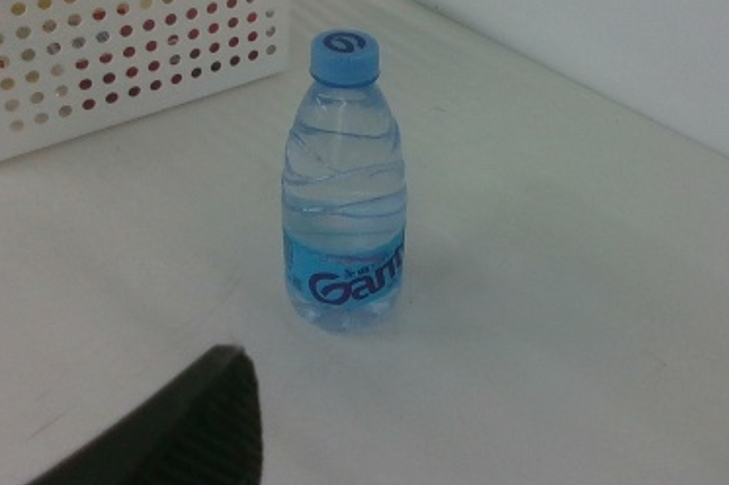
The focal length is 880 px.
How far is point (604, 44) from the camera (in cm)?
70.7
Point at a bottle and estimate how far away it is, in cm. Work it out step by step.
Location: (343, 184)
Endpoints: (282, 179), (403, 179)
Span in the image = 403 - 282 = 121 px
Real span: about 6.0 cm
Distance from the camera = focal length * real span / span in the image = 880 * 6.0 / 121 = 43.6 cm
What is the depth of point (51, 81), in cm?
56.2
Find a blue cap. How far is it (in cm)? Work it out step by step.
Location: (343, 47)
Endpoints: (311, 58), (378, 58)
Span in the image = 378 - 311 = 67 px
Real span: about 3.0 cm
Distance from the camera = focal length * real span / span in the image = 880 * 3.0 / 67 = 39.4 cm
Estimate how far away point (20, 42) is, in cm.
53.0
